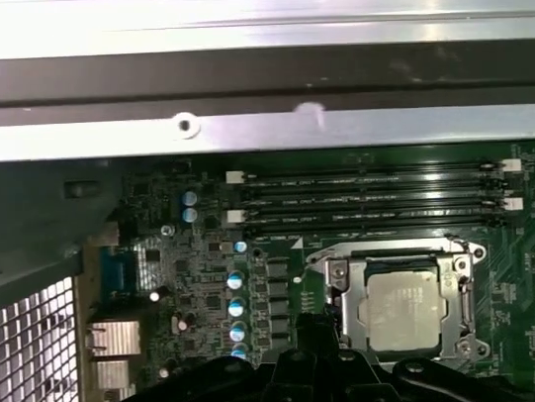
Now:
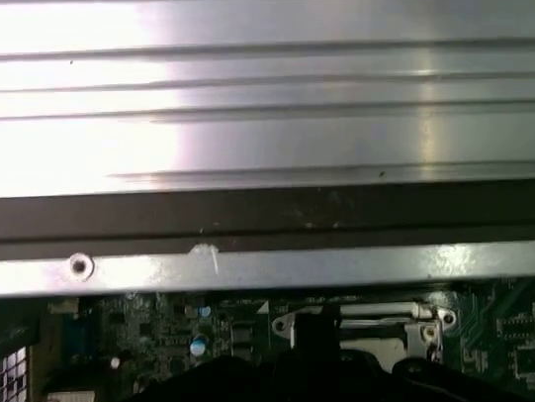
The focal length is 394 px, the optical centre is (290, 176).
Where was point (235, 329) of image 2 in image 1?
[271, 264]
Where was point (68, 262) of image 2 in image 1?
[174, 122]
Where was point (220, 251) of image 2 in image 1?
[325, 110]
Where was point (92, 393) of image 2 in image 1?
[136, 323]
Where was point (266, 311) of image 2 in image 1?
[300, 247]
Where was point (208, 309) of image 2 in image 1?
[243, 245]
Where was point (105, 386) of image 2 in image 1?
[145, 320]
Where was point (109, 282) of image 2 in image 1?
[213, 142]
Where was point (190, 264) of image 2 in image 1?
[295, 123]
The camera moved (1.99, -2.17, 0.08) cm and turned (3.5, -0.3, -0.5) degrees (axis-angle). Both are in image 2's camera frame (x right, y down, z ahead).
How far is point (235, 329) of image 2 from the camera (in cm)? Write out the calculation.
In image 1: (271, 264)
Lens distortion: small
Corrected for the turn = (271, 264) rotated by (-3.5, 0.3, 0.5) degrees = (272, 289)
Shift in y = 289 - 329 = -40 px
Pixels from centre = 289 - 176 = 113 px
Depth = (focal length · move down - pixels from centre · move ahead) / shift = (394 · (-2.17) - 113 · 0.08) / (-40) = (-854.98 - 9.04) / (-40) = -864.02 / (-40) = 21.6 cm
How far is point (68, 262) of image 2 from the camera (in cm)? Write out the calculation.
In image 1: (174, 122)
Lens distortion: small
Corrected for the turn = (174, 122) rotated by (-3.5, 0.3, 0.5) degrees = (177, 145)
Shift in y = 145 - 262 = -117 px
Pixels from centre = 145 - 176 = -31 px
Depth = (focal length · move down - pixels from centre · move ahead) / shift = (394 · (-2.17) - (-31) · 0.08) / (-117) = (-854.98 - (-2.48)) / (-117) = -852.5 / (-117) = 7.3 cm
